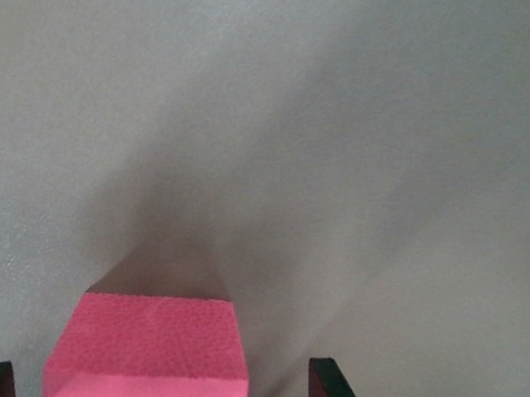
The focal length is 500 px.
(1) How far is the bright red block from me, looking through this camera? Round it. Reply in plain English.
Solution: That's 5 inches.
